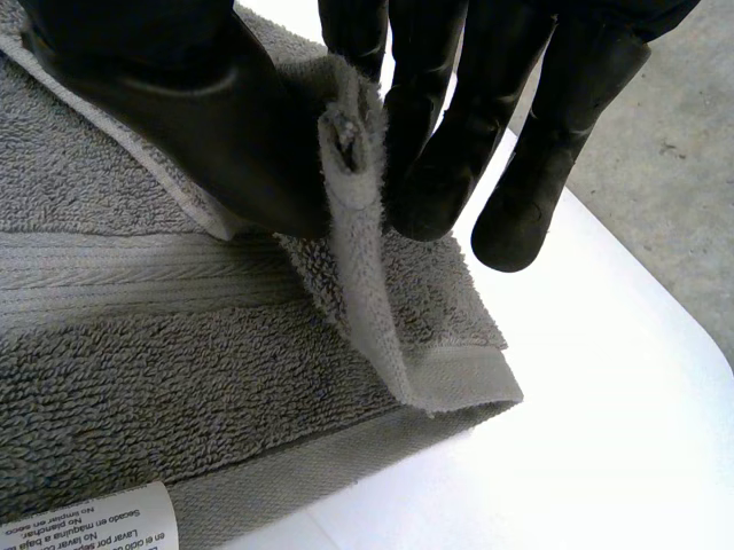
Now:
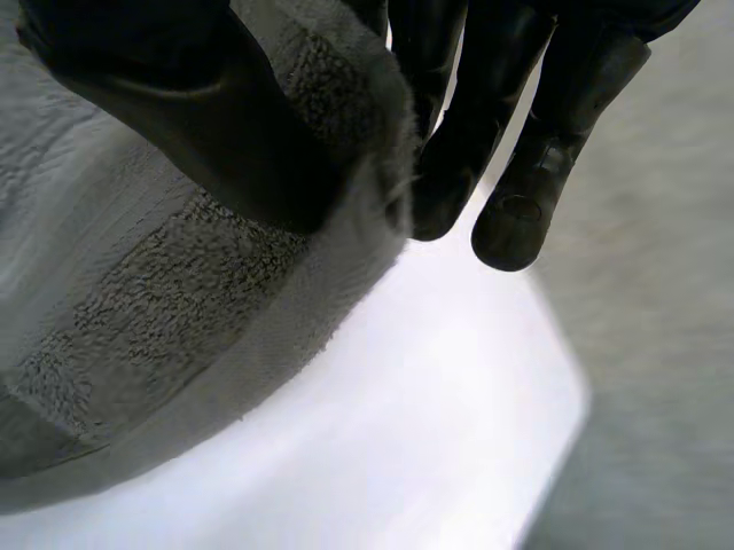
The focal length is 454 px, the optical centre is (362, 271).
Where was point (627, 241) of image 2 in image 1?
[722, 142]
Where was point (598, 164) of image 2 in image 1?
[657, 64]
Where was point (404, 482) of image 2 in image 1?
[621, 526]
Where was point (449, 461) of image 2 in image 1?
[652, 473]
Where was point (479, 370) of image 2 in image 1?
[620, 341]
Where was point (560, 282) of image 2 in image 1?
[645, 221]
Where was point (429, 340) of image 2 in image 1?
[556, 315]
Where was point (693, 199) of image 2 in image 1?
out of view
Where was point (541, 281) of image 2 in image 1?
[621, 227]
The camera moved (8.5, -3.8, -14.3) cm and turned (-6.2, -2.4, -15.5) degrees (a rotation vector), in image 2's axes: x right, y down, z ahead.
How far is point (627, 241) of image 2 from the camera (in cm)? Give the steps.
In image 1: (722, 142)
Lens distortion: small
With the camera's turn undone = (722, 142) rotated by (6.2, 2.4, 15.5) degrees = (794, 194)
Disparity in x = 794 - 627 = 167 px
Pixels from centre = 794 - 362 = 432 px
Depth = (focal length × move right - pixels from centre × move ahead) / disparity = (454 × 8.5 - 432 × (-14.3)) / 167 = (3859 - (-6177.6)) / 167 = 10036.6 / 167 = 60.1 cm
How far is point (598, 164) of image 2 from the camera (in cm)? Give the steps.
In image 1: (657, 64)
Lens distortion: small
With the camera's turn undone = (657, 64) rotated by (6.2, 2.4, 15.5) degrees = (756, 93)
Disparity in x = 756 - 598 = 158 px
Pixels from centre = 756 - 362 = 394 px
Depth = (focal length × move right - pixels from centre × move ahead) / disparity = (454 × 8.5 - 394 × (-14.3)) / 158 = (3859 - (-5634.2)) / 158 = 9493.2 / 158 = 60.1 cm
